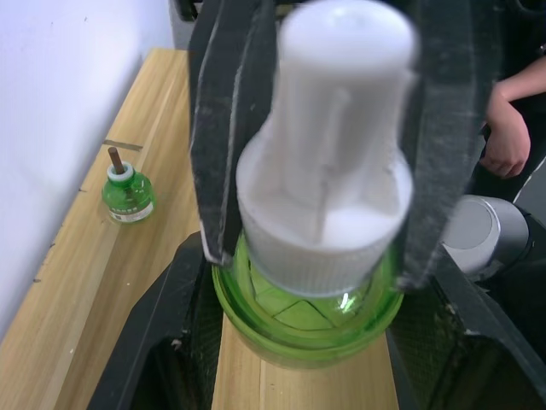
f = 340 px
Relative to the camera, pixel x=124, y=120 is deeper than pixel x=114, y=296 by 13.4 centimeters.
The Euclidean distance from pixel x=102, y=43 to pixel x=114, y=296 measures 30.1 centimeters.
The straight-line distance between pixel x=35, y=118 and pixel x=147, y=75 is 21.6 centimeters.
